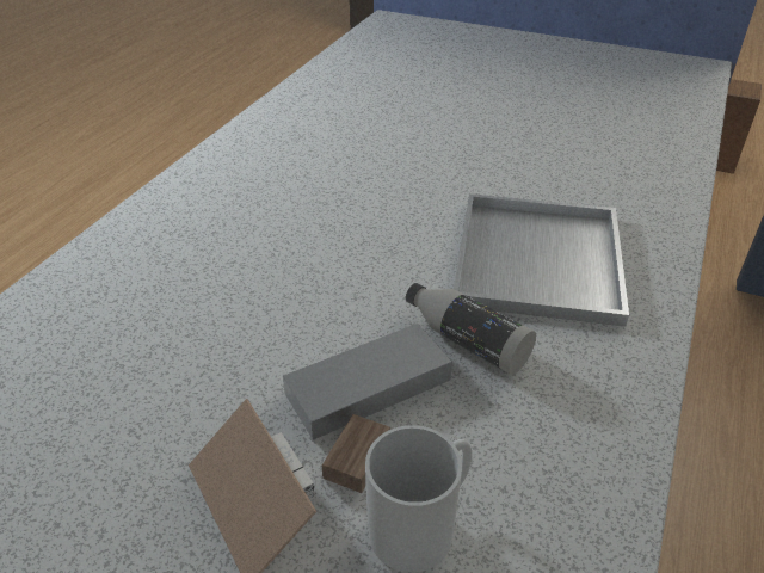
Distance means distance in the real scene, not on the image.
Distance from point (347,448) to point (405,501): 17 centimetres
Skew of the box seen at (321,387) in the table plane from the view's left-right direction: 29 degrees
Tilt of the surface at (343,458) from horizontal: 0 degrees
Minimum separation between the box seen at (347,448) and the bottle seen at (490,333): 16 centimetres
